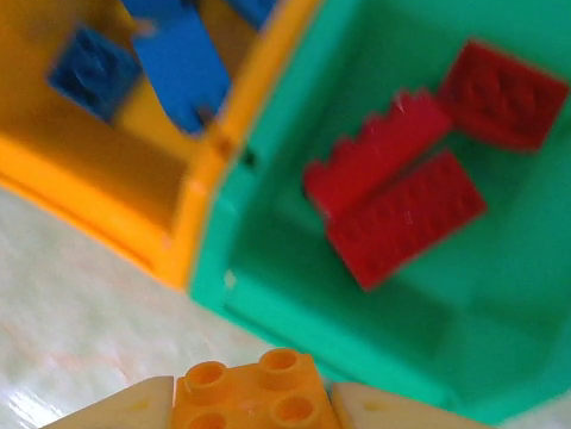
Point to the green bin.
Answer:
(366,328)

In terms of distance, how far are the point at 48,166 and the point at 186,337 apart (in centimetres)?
10.1

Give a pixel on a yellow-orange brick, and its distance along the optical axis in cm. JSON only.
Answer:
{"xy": [248, 412], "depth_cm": 8.0}

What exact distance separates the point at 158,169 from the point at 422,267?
13.5cm

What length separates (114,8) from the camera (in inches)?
9.11

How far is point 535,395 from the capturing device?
5.70 inches

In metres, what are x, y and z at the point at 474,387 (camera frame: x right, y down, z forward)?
(0.067, 0.062, 0.170)

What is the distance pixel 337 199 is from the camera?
7.54 inches

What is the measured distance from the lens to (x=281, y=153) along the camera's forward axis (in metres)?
0.160

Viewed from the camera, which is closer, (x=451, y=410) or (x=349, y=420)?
(x=349, y=420)

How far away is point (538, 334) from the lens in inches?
5.99

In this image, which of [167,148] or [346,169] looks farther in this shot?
[167,148]

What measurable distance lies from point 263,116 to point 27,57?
0.119 meters

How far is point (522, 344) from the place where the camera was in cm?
15.7

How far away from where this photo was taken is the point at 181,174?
0.225 m

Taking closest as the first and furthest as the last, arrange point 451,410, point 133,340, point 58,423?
point 58,423, point 451,410, point 133,340

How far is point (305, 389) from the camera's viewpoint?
0.085 metres

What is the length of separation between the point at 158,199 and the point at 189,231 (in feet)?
0.218

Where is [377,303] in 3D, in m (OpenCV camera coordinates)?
(0.042, 0.041, 0.217)
